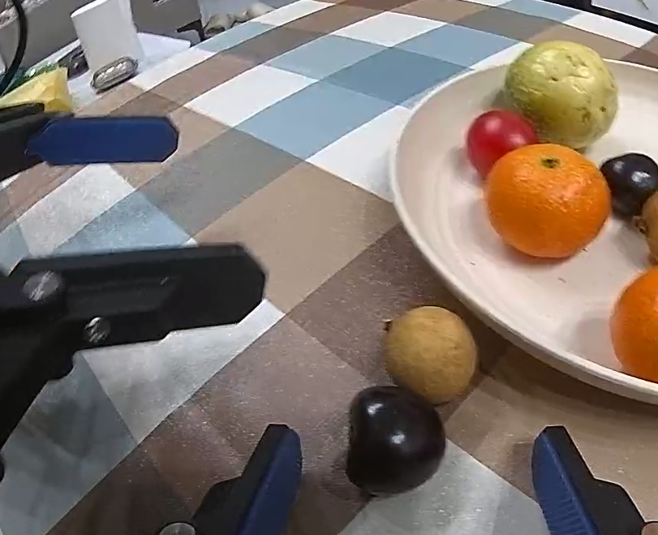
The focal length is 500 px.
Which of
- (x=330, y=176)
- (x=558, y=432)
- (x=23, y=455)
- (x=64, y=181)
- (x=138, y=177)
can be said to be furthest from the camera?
(x=64, y=181)

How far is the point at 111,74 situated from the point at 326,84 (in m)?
0.492

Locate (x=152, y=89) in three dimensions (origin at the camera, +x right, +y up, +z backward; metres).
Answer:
(-0.140, 0.137, -0.351)

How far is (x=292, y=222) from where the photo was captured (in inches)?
7.97

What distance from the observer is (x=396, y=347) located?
0.127m

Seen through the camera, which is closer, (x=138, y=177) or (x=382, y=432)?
(x=382, y=432)

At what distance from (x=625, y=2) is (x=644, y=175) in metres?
1.659

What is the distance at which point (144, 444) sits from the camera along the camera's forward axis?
14.3cm

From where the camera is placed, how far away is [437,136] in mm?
201

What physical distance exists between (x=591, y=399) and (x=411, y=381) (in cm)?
5.4

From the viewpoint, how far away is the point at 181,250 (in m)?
0.103

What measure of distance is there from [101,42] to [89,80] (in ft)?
0.213

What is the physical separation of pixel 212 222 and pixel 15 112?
0.101m

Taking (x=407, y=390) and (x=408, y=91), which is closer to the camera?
(x=407, y=390)

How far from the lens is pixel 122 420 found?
151 mm

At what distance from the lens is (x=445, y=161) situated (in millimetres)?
200

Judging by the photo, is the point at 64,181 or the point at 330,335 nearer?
the point at 330,335

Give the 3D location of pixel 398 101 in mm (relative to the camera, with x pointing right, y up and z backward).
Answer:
(36, 91, -260)

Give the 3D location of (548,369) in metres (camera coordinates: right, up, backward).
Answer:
(0.064, -0.030, -0.134)

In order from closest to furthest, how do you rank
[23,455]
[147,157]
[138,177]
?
1. [23,455]
2. [147,157]
3. [138,177]

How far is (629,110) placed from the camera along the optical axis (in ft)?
0.689

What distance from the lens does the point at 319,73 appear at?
1.005 ft

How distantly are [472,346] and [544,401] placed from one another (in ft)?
0.095
